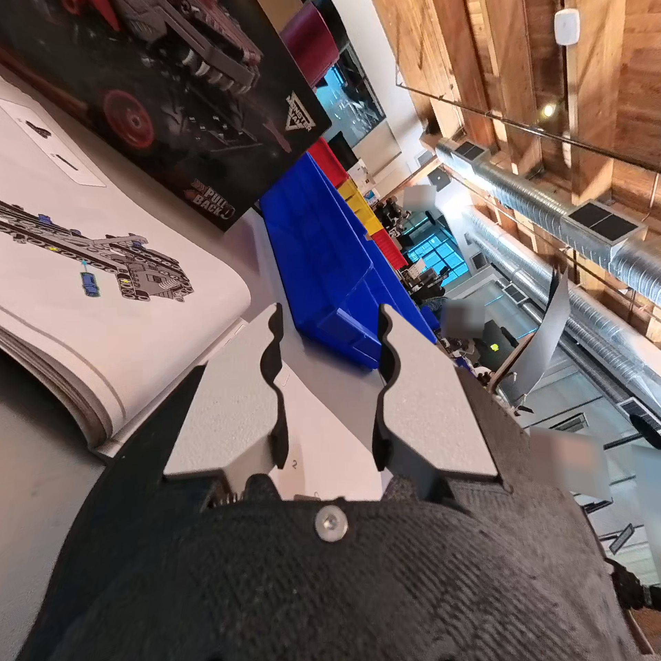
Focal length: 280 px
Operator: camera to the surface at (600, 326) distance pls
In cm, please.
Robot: Its depth is about 457.2 centimetres.
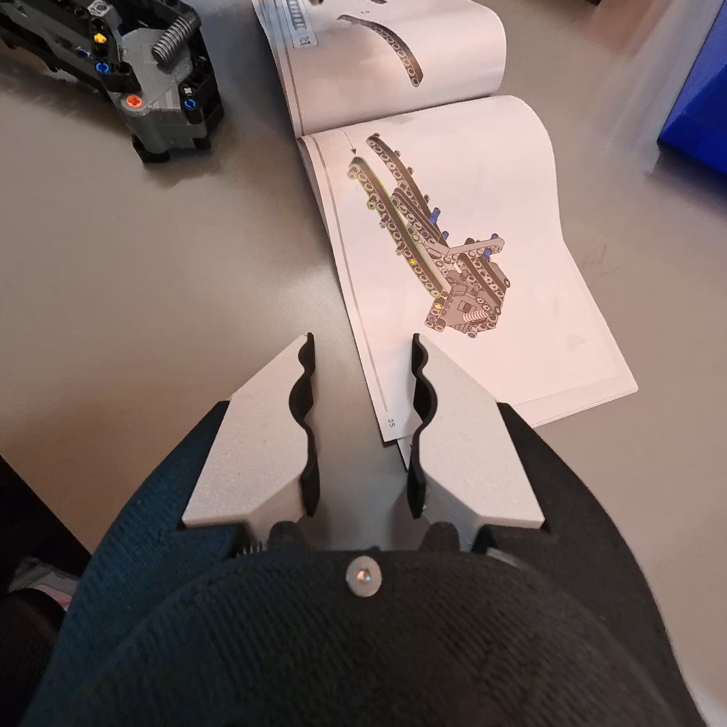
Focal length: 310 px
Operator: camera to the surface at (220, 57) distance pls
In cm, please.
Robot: Its depth is about 19.3 centimetres.
